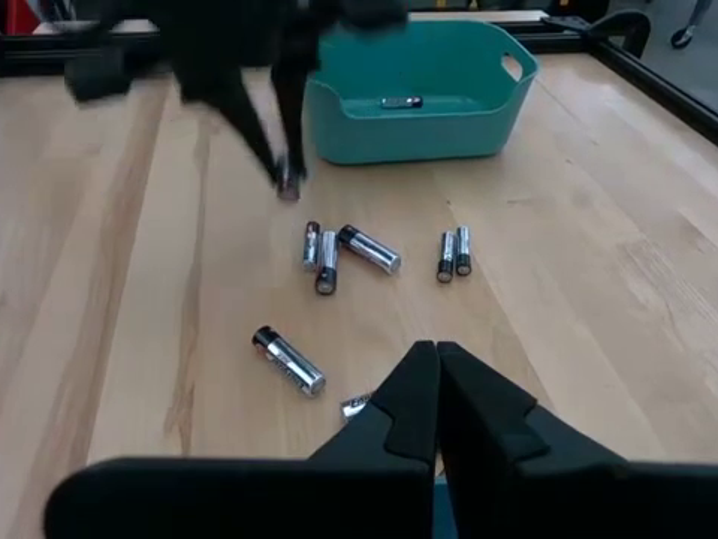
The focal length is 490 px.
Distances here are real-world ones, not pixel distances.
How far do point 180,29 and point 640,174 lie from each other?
387mm

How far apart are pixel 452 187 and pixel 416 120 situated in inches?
2.47

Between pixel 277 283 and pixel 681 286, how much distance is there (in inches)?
10.80

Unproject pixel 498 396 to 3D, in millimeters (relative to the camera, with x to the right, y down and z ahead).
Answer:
(22, 20, 75)

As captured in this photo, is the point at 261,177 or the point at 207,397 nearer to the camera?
the point at 207,397

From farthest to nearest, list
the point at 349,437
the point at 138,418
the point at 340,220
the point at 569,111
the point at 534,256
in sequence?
1. the point at 569,111
2. the point at 340,220
3. the point at 534,256
4. the point at 138,418
5. the point at 349,437

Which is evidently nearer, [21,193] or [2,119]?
[21,193]

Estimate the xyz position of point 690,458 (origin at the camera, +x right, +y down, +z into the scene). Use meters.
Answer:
(0.167, 0.095, 0.230)

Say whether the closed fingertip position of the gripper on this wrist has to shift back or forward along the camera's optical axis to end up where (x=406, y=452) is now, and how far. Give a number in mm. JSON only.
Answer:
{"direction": "back", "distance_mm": 50}

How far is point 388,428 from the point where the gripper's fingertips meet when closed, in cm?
4.6

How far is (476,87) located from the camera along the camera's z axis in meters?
0.497

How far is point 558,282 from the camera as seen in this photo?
12.64 inches

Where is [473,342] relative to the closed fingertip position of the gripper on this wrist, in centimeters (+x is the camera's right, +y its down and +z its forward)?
(5.0, 2.4, 17.6)

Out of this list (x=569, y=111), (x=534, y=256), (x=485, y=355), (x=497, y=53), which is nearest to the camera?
(x=485, y=355)

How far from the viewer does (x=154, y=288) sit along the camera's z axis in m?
0.318

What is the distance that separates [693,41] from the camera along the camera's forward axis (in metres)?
3.152

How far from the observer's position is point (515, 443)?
0.197 ft

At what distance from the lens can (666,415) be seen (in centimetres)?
24.7

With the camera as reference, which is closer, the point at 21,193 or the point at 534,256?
the point at 534,256

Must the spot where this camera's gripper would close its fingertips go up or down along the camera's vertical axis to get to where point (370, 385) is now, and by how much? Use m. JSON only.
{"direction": "down", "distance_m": 0.044}

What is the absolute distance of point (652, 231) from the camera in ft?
1.186

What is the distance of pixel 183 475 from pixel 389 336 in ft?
0.843

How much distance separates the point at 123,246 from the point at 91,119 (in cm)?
20.6

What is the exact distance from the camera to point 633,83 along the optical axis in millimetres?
563

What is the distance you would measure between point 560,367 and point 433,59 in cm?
35.5

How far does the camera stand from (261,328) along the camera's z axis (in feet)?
0.920

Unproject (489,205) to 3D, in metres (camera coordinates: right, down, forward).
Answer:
(0.105, -0.051, 0.383)
